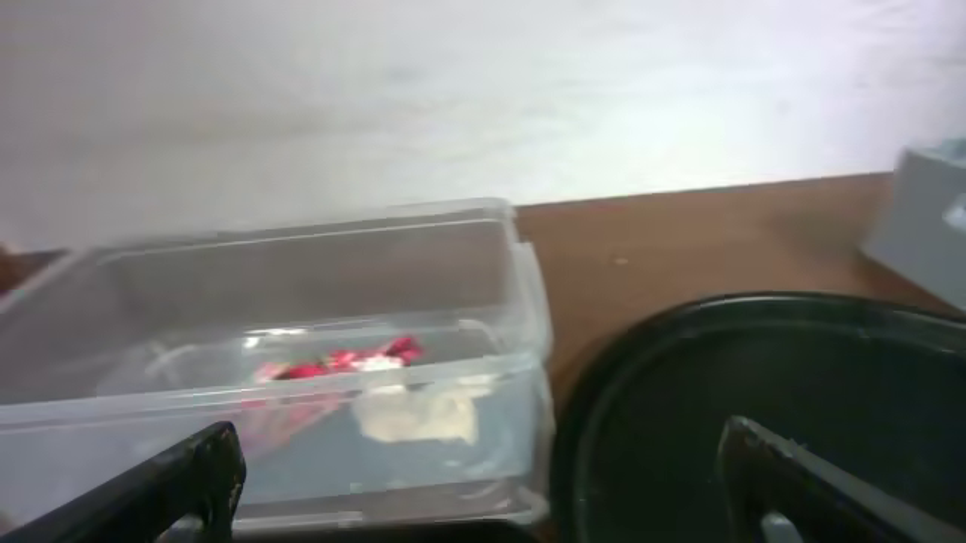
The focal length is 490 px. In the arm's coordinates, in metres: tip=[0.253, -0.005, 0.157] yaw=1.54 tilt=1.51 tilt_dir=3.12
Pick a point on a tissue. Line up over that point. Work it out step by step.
Tissue: at (415, 415)
Spot straight below the gripper: below the image
Error right in the image ≈ -0.045 m
Error up in the image ≈ 0.124 m
Image right, in the arm's axes = (cos(yaw), sin(yaw)) = (cos(1.54), sin(1.54)) = (0.031, 1.000)
Image up, in the arm's axes = (-sin(yaw), cos(yaw)) = (-1.000, 0.031)
Move = error right × image right + error up × image up = -0.045 × (0.031, 1.000) + 0.124 × (-1.000, 0.031) = (-0.125, -0.041) m
Goal = tip + move = (0.253, -0.005) + (-0.125, -0.041) = (0.128, -0.046) m
Length of the move = √((-0.125)² + (-0.041)²) = 0.132 m
Lined up before the move (within 0.02 m)? 0.132 ≥ 0.02, so no
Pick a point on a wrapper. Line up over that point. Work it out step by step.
Wrapper: at (340, 362)
Spot straight below the gripper: below the image
Error right in the image ≈ -0.111 m
Error up in the image ≈ 0.198 m
Image right, in the arm's axes = (cos(yaw), sin(yaw)) = (cos(1.54), sin(1.54)) = (0.031, 1.000)
Image up, in the arm's axes = (-sin(yaw), cos(yaw)) = (-1.000, 0.031)
Move = error right × image right + error up × image up = -0.111 × (0.031, 1.000) + 0.198 × (-1.000, 0.031) = (-0.201, -0.105) m
Goal = tip + move = (0.253, -0.005) + (-0.201, -0.105) = (0.052, -0.110) m
Length of the move = √((-0.201)² + (-0.105)²) = 0.227 m
Lined up before the move (within 0.02 m)? 0.227 ≥ 0.02, so no
